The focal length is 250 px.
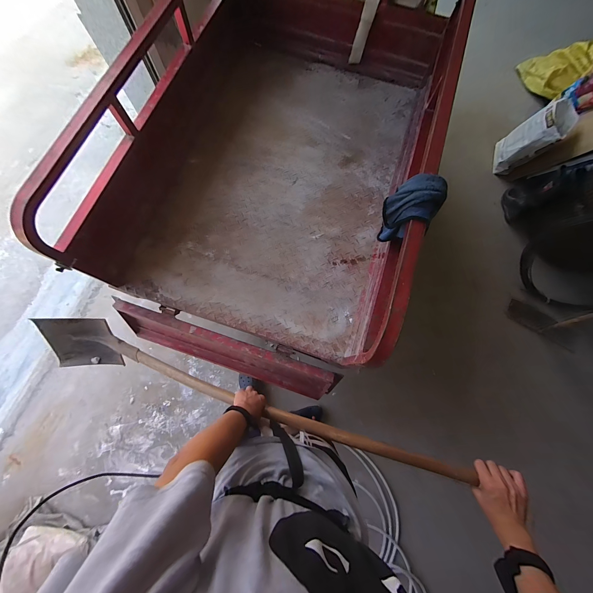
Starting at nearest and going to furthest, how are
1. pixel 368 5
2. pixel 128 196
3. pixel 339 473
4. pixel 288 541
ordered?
pixel 288 541, pixel 339 473, pixel 128 196, pixel 368 5

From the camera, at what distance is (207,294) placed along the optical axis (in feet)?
3.402

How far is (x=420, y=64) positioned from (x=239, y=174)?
1.052 m

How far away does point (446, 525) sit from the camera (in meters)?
1.291

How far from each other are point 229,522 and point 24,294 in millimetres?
2162

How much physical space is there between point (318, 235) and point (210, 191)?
533 mm

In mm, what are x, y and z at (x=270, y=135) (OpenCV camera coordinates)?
(-127, -796, 1254)

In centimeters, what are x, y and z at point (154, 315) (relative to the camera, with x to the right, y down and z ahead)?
(-57.7, 7.9, 103.4)

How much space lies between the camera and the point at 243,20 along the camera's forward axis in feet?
4.118

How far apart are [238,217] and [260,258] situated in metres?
0.220

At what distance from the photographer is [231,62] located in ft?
4.480

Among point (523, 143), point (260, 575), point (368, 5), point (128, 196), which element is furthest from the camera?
point (523, 143)

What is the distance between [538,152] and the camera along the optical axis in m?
1.736

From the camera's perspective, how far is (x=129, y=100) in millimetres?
1902

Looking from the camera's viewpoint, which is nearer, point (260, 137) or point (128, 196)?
point (128, 196)

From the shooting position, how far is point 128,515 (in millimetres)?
235

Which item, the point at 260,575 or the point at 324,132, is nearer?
the point at 260,575

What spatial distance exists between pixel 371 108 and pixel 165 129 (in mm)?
1011

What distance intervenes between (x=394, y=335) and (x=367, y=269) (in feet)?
1.739

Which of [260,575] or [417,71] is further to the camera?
[417,71]

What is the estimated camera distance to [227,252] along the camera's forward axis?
1.084 metres

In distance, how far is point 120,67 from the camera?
77.4 cm

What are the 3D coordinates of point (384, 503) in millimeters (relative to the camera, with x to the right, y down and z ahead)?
(476, 1121, 1378)
